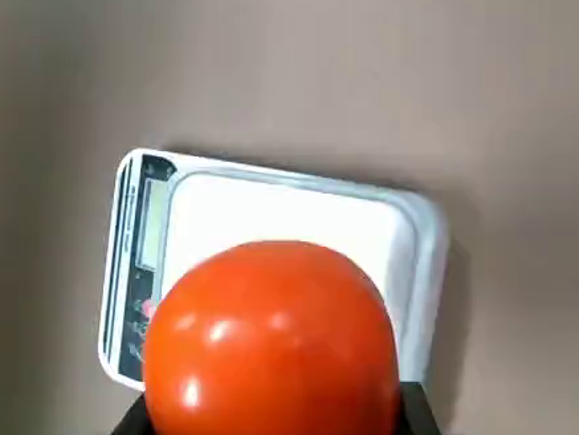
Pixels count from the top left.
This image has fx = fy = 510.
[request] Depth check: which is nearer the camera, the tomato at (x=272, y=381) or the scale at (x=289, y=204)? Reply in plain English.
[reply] The nearer to the camera, of the tomato at (x=272, y=381) and the scale at (x=289, y=204), is the tomato.
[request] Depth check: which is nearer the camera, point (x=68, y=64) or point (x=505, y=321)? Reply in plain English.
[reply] The nearer to the camera, of point (x=68, y=64) and point (x=505, y=321), is point (x=505, y=321).
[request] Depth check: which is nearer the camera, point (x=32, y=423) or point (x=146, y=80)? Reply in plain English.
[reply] The nearer to the camera, of point (x=32, y=423) and point (x=146, y=80), is point (x=146, y=80).
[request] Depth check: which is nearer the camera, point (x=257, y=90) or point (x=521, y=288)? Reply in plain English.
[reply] The nearer to the camera, of point (x=257, y=90) and point (x=521, y=288), is point (x=521, y=288).
